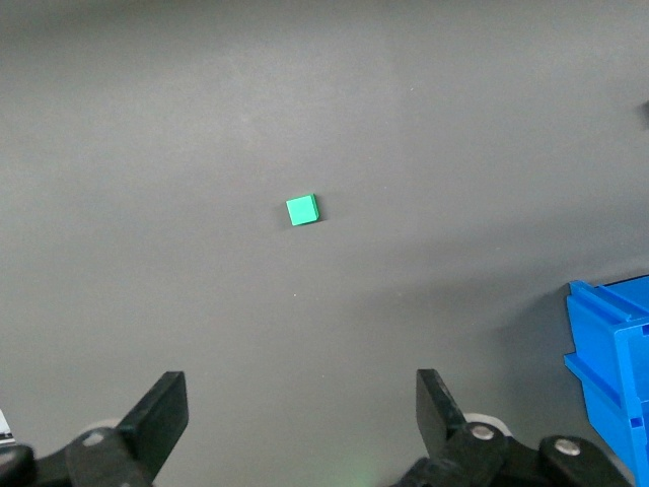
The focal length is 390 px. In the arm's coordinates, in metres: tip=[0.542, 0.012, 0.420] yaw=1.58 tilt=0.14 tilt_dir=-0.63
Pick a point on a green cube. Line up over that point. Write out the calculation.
Green cube: at (301, 210)
Where the gripper would land: (344, 232)
Gap right in the picture ≈ -0.060 m
Gap up in the picture ≈ 0.035 m
Picture right, in the arm's axes = (cos(yaw), sin(yaw)) = (cos(1.58), sin(1.58)) = (-0.009, 1.000)
Picture up, in the arm's axes = (-sin(yaw), cos(yaw)) = (-1.000, -0.009)
Move = gap right * picture right + gap up * picture up = -0.060 * (-0.009, 1.000) + 0.035 * (-1.000, -0.009) = (-0.034, -0.060) m
Goal = tip + move = (0.542, 0.012) + (-0.034, -0.060) = (0.508, -0.048) m
Distance to move = sqrt((-0.034)^2 + (-0.060)^2) = 0.069 m
Lined up already (within 0.02 m)? 0.069 >= 0.02, so no
